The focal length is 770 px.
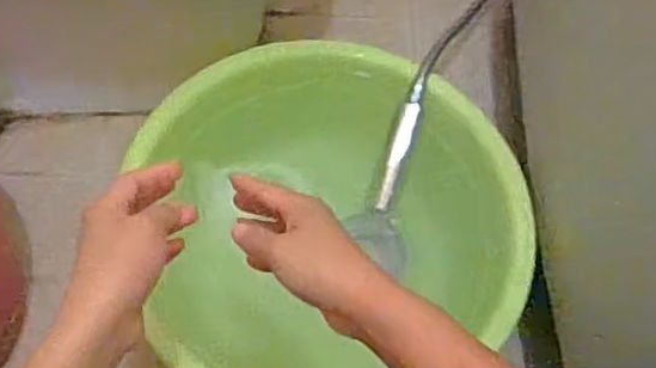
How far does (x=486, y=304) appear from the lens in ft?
2.755

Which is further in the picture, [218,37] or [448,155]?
[218,37]

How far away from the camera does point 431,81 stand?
94.1 cm

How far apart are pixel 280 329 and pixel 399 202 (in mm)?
210

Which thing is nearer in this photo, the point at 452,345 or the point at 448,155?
the point at 452,345

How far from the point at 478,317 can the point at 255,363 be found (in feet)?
0.808

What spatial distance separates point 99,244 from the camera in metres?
0.443

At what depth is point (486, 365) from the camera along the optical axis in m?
0.426

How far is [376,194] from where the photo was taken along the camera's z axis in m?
0.917

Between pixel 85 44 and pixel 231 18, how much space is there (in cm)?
21.3

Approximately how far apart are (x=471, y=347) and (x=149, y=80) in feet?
2.536

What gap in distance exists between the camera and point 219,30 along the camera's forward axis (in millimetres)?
1109

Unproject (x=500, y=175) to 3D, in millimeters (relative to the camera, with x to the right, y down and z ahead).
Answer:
(199, -10, 900)

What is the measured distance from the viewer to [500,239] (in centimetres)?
87.2

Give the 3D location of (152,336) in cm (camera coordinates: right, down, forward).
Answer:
(-18.2, 15.8, 78.2)

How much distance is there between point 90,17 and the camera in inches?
39.89

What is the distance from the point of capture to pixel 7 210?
1.000m

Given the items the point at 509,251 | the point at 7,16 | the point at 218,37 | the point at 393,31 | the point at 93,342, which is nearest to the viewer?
the point at 93,342

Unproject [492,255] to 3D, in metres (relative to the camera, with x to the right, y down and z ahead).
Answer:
(0.184, 0.080, 0.869)

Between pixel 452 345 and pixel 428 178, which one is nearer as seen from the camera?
pixel 452 345

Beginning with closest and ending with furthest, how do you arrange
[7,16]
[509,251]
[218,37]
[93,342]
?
[93,342], [509,251], [7,16], [218,37]

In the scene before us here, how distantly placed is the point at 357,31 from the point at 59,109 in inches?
20.99

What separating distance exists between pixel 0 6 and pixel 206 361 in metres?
0.522
